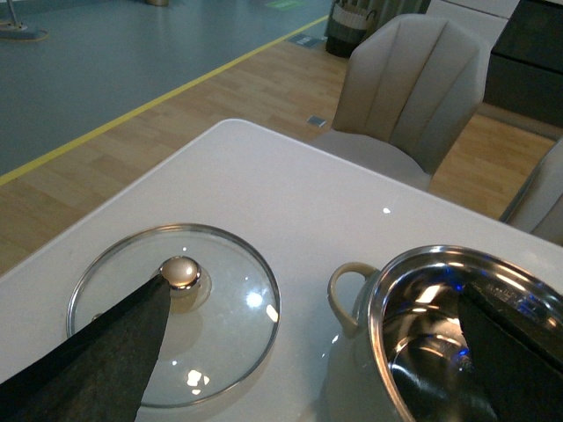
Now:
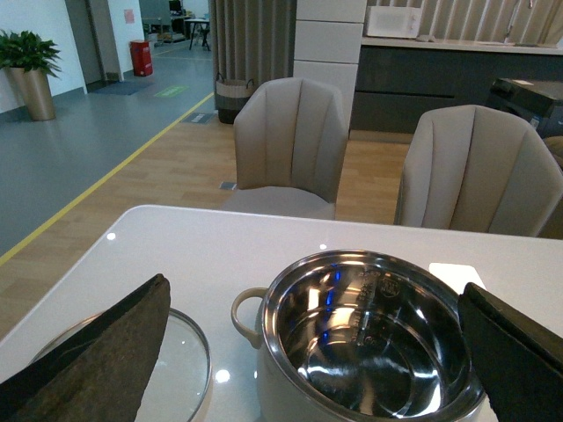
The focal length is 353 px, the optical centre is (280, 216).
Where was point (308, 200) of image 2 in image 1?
[403, 163]
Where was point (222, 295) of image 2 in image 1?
[303, 246]
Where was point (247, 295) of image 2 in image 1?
[349, 269]
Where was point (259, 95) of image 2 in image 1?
[391, 28]
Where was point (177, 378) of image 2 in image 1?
[239, 323]
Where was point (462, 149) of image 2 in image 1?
out of view
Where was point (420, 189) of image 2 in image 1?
[550, 192]
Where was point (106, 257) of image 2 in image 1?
[191, 164]
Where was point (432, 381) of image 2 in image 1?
out of view
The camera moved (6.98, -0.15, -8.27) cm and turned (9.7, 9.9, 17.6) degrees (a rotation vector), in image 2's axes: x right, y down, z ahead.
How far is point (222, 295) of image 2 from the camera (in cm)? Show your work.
Match in image 1: (303, 246)
Lens distortion: small
Corrected for the turn = (303, 246) rotated by (-9.7, -9.9, -17.6) degrees = (260, 308)
Parallax in x = 260 - 222 = 38 px
Pixels from centre = 260 - 280 = -20 px
Depth = (focal length × move right - pixels from centre × move ahead) / parallax = (353 × 6.98 - (-20) × (-8.27)) / 38 = (2463.94 - 165.4) / 38 = 2298.54 / 38 = 60.5 cm
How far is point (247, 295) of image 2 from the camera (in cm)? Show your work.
Match in image 1: (349, 269)
Lens distortion: small
Corrected for the turn = (349, 269) rotated by (-9.7, -9.9, -17.6) degrees = (311, 315)
Parallax in x = 311 - 247 = 64 px
Pixels from centre = 311 - 280 = 31 px
Depth = (focal length × move right - pixels from centre × move ahead) / parallax = (353 × 6.98 - 31 × (-8.27)) / 64 = (2463.94 - (-256.37)) / 64 = 2720.31 / 64 = 42.5 cm
